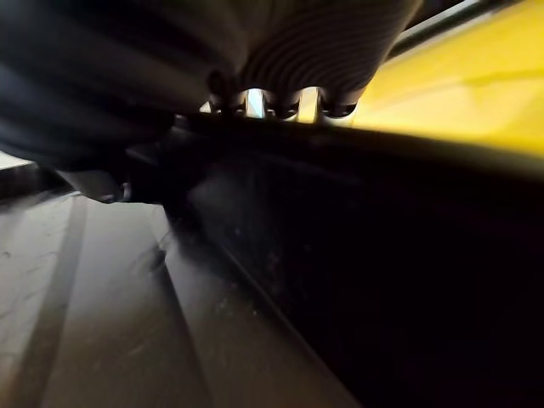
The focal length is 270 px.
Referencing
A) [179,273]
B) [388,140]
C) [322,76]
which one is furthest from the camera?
[179,273]

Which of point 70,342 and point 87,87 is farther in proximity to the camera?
point 70,342

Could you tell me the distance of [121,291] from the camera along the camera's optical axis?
91 millimetres

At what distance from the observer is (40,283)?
10.6 centimetres

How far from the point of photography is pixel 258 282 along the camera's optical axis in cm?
8.6

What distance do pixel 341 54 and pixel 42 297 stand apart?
12.5 cm

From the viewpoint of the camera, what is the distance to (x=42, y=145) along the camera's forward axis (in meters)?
0.062

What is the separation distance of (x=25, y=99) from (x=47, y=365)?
7.1 cm

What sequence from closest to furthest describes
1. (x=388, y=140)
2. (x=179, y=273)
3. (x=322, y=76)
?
(x=388, y=140) < (x=322, y=76) < (x=179, y=273)

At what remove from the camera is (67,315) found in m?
0.085

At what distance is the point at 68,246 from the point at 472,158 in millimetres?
140

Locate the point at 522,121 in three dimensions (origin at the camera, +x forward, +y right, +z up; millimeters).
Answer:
(163, 161, 58)

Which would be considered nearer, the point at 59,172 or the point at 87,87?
the point at 87,87

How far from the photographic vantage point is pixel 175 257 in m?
0.103

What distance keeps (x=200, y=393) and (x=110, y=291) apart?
0.049 metres

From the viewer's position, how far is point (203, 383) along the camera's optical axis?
0.212 feet

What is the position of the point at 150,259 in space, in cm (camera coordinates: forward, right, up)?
(10.4, -4.2, -1.7)

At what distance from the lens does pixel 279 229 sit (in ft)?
0.232

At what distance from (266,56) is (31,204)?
18.5 cm

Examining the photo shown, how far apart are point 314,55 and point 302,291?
58mm

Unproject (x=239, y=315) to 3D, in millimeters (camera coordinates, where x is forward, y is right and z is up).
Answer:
(80, -6, -29)

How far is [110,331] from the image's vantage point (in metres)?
0.078

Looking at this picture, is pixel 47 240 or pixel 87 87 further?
pixel 47 240
